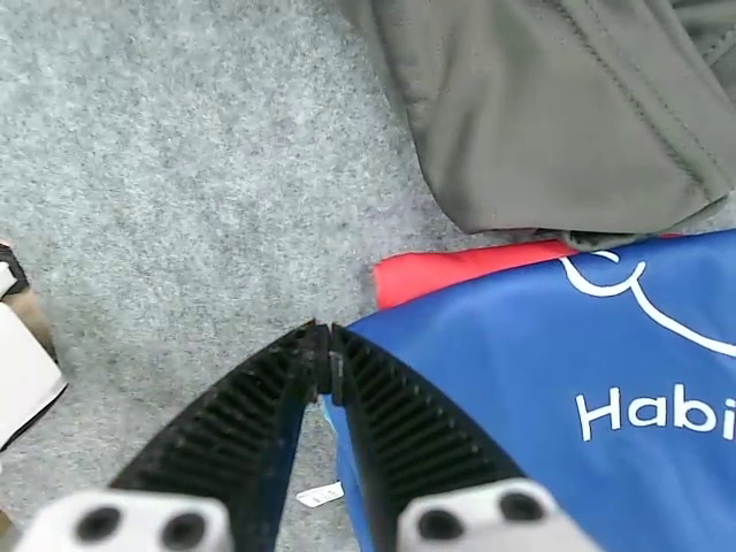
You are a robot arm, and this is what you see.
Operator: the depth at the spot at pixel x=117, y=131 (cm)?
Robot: 19.8 centimeters
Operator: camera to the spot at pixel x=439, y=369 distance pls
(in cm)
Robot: 17.7 centimeters
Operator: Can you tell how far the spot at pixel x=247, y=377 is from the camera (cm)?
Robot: 11.1 centimeters
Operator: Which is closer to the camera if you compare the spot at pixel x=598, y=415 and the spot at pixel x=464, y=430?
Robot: The spot at pixel x=464, y=430
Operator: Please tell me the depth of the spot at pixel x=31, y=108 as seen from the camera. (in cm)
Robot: 19.6 centimeters
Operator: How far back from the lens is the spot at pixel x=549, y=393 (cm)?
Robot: 19.2 centimeters
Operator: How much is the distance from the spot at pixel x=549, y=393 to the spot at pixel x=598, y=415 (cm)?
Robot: 2.3 centimeters
